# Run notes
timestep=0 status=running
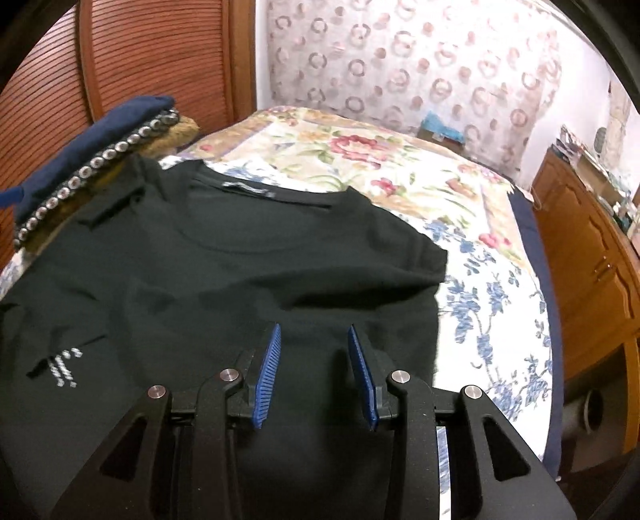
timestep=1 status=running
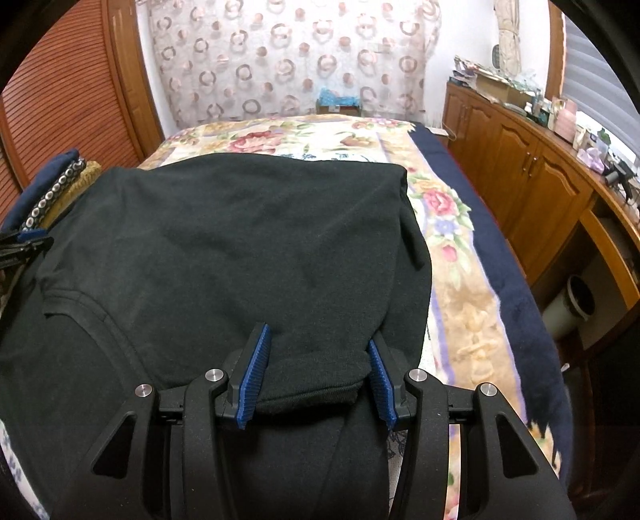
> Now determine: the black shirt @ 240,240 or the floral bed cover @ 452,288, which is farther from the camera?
floral bed cover
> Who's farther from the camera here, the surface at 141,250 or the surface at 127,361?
surface at 141,250
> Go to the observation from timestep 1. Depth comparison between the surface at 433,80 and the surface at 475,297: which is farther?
surface at 433,80
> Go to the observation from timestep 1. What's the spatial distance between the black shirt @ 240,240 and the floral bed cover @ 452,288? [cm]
43.6
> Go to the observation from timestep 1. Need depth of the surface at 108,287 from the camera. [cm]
14.1
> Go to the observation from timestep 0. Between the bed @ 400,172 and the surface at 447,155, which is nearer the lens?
bed @ 400,172
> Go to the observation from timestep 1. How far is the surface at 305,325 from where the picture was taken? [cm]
11.6
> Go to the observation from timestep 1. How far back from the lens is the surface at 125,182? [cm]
24.1
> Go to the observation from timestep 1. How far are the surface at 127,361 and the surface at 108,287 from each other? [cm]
6.9
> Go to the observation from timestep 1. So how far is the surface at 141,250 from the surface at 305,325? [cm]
14.9
